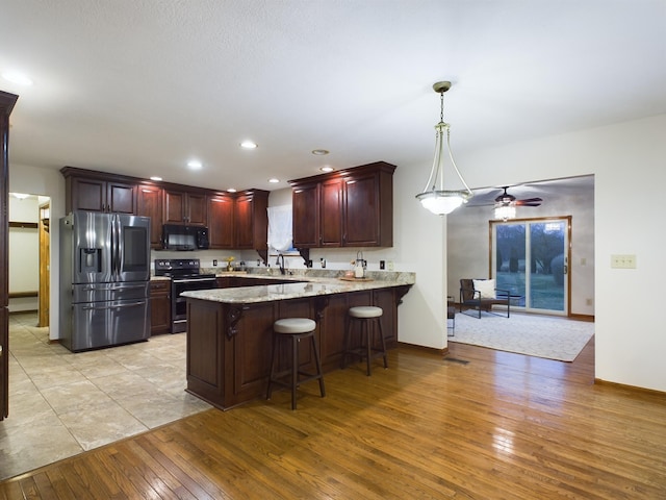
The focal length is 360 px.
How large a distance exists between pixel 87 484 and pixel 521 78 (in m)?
3.55

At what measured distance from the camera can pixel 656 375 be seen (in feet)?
10.2

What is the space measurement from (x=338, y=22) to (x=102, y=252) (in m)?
4.28

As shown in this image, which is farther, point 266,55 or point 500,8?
point 266,55

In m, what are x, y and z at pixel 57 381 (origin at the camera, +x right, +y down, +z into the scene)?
(-2.63, 1.26, 3.44)

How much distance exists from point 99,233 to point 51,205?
96 centimetres

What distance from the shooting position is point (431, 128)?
334 cm

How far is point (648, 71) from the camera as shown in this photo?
2309mm

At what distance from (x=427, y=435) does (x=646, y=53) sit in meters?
2.70

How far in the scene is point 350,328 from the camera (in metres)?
3.99

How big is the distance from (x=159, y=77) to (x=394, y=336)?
3.83 m

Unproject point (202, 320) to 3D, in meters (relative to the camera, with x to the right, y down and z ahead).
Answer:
(-1.11, 0.60, 3.07)

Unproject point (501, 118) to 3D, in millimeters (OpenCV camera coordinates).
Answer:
(1447, -1134, 3104)

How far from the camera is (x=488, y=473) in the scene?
79.4 inches

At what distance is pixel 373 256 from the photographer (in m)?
5.05

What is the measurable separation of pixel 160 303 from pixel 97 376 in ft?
6.23

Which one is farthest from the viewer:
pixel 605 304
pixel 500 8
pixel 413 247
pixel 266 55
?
pixel 413 247

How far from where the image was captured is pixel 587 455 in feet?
7.20

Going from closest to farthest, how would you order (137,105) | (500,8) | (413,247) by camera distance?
(500,8) → (137,105) → (413,247)

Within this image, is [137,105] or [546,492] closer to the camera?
[546,492]

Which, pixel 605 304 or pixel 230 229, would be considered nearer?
pixel 605 304

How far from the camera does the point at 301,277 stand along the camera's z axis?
5.62 metres

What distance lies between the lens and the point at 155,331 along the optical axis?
536cm
